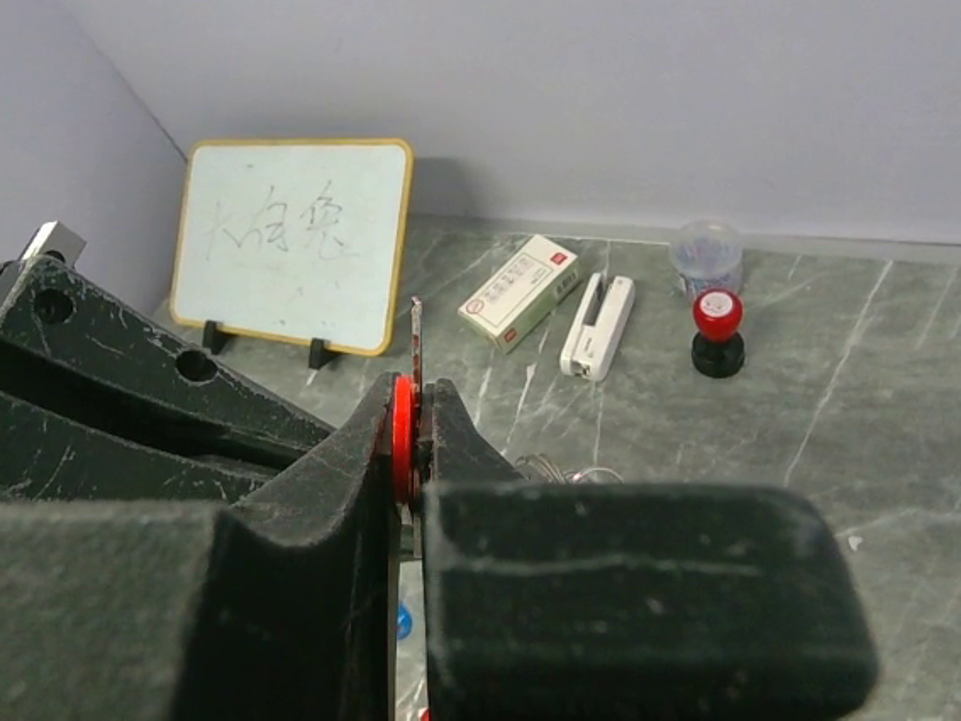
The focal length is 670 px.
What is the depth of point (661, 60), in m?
0.533
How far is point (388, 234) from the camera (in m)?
0.644
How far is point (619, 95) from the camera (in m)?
0.575
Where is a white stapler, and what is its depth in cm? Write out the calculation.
Location: (595, 331)
Edge pixels: (575, 318), (620, 334)
Size in pixels = √((620 - 575)² + (334 - 318)²) = 48 px
Actual size ≈ 4.1 cm
Distance from the camera = focal length × actual size / size in pixels = 670 × 4.1 / 48 = 57.2 cm
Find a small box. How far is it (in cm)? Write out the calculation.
Location: (505, 309)
Edge pixels: (482, 332), (565, 249)
Size in pixels = √((565 - 482)² + (332 - 249)²) = 117 px
Actual size ≈ 11.3 cm
Distance from the camera = focal length × actual size / size in pixels = 670 × 11.3 / 117 = 64.7 cm
